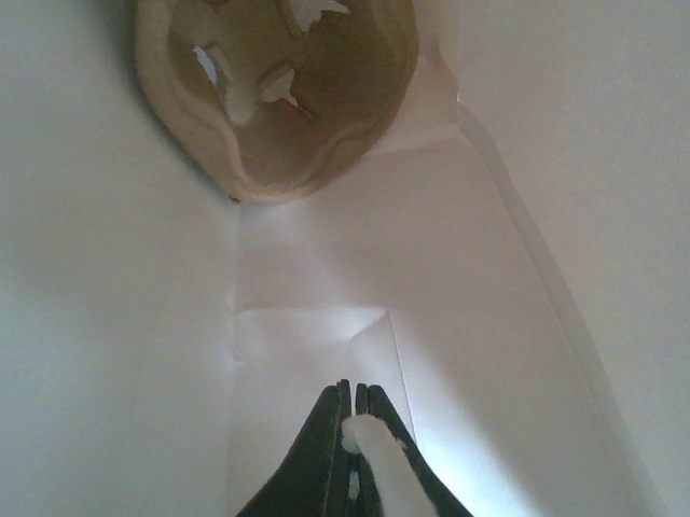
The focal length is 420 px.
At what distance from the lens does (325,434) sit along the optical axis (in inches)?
2.72

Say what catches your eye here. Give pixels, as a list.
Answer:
- brown pulp cup carrier [275,97]
- white cord handle [372,453]
